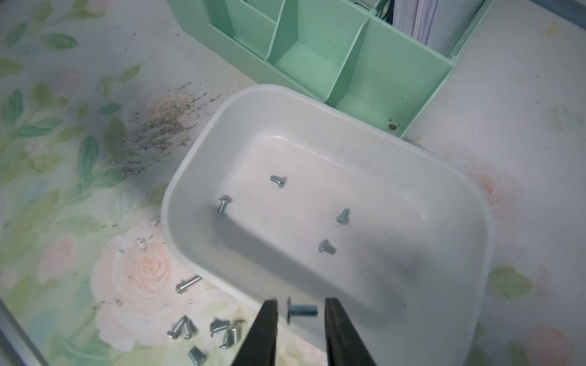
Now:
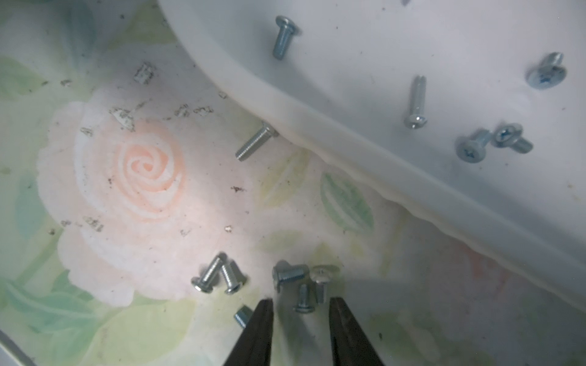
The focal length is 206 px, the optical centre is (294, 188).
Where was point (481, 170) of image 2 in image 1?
[317, 265]
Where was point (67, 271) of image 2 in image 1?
[98, 331]
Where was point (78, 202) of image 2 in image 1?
[111, 290]
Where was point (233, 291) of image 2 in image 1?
[189, 337]
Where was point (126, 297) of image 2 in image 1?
[129, 345]
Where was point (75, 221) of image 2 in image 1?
[108, 301]
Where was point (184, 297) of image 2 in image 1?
[162, 343]
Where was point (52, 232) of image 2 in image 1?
[94, 308]
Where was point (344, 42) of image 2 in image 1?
[251, 204]
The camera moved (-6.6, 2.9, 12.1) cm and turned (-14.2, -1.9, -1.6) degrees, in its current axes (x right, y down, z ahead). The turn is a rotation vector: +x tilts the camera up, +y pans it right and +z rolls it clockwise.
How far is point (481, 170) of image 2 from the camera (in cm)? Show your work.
Match in image 1: (317, 265)
Lens distortion: small
Corrected for the turn = (317, 265) rotated by (14.2, 1.9, 1.6) degrees = (321, 212)
Disparity in x = 321 - 481 = -160 px
Pixels from centre = 321 - 294 = 27 px
Depth = (focal length × move right - pixels from centre × move ahead) / disparity = (206 × (-6.6) - 27 × 12.1) / (-160) = (-1359.6 - 326.7) / (-160) = -1686.3 / (-160) = 10.5 cm
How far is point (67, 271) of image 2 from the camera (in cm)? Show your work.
Match in image 1: (98, 331)
Lens distortion: small, but non-square pixels can throw off triangulation
Depth ≈ 10.9 cm
